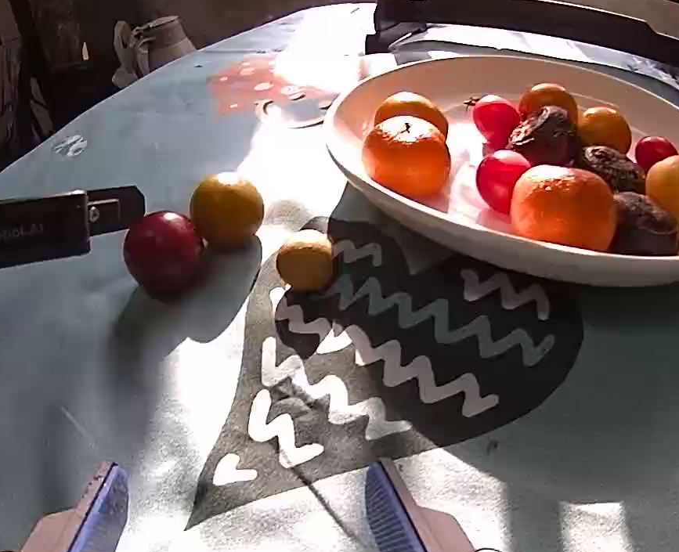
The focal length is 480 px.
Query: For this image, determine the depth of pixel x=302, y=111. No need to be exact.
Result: 15 inches.
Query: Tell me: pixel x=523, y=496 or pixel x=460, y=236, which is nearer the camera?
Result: Pixel x=523, y=496.
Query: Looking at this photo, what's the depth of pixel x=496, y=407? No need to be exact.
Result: 6 inches.
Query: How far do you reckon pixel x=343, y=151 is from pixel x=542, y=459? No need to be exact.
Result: 7 inches.
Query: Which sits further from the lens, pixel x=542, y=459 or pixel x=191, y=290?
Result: Pixel x=191, y=290.
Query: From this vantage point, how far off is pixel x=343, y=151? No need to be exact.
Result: 10 inches.
